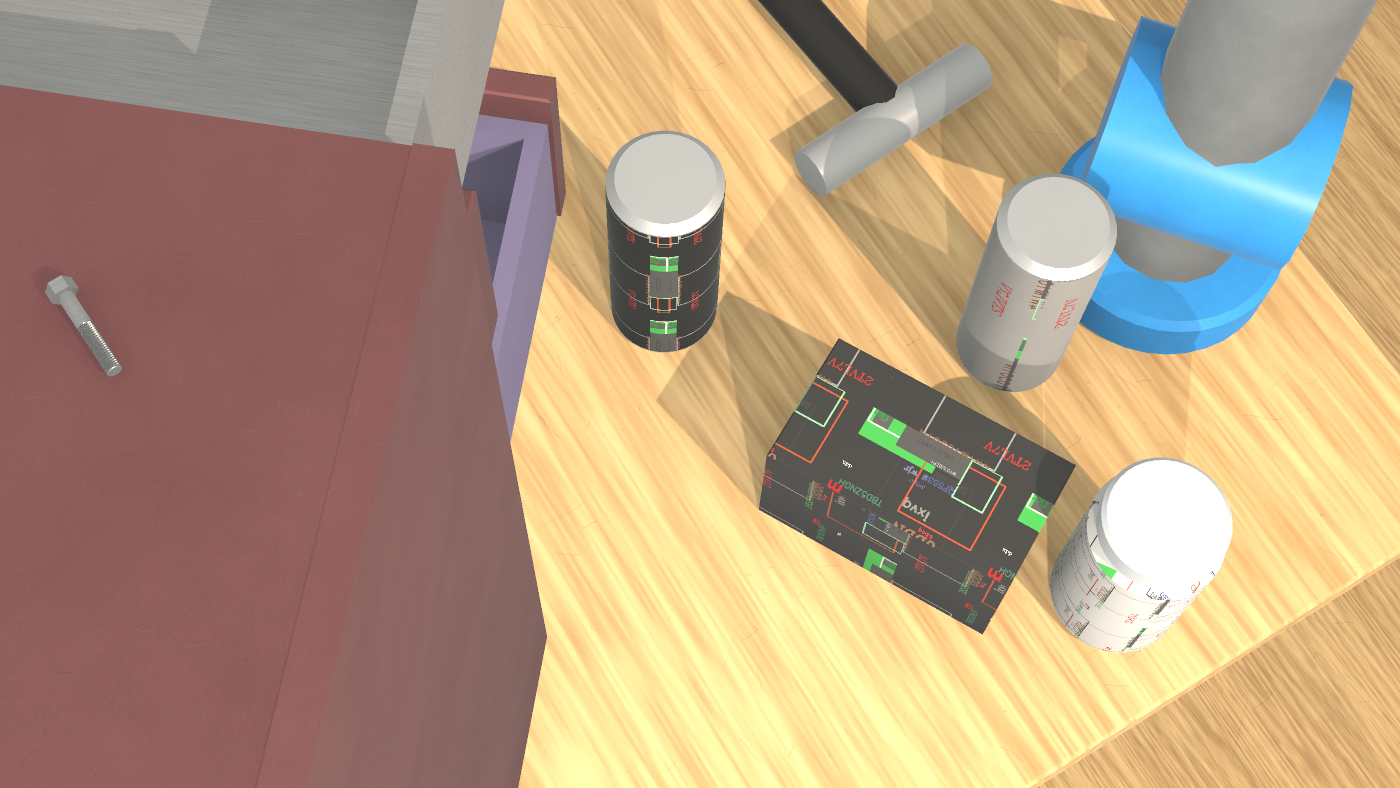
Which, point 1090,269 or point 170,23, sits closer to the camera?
point 170,23

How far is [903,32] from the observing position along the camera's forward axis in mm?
1053

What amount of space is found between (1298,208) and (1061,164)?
183 mm

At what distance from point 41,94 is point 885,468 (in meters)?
0.46

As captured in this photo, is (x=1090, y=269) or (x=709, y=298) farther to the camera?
(x=709, y=298)

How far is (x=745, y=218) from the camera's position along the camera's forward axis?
100.8 centimetres

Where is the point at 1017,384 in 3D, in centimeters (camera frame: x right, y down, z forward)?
(15.5, -0.5, 96.1)

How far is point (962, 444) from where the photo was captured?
34.72 inches

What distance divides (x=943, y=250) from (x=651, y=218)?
207 mm

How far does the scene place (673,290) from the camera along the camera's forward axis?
909 millimetres

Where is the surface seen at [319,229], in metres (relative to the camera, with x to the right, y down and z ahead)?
(-0.095, -0.041, 0.489)

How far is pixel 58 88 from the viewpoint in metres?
0.63

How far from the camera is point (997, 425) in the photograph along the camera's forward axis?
34.87 inches

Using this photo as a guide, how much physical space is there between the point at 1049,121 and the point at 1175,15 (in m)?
0.87

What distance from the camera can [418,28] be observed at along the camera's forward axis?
548mm

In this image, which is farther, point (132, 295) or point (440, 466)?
point (440, 466)

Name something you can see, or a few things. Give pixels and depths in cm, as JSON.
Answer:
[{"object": "can", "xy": [1034, 280], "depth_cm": 85.9}, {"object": "hammer", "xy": [871, 94], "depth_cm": 101.0}]

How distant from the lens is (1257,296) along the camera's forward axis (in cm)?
96.0
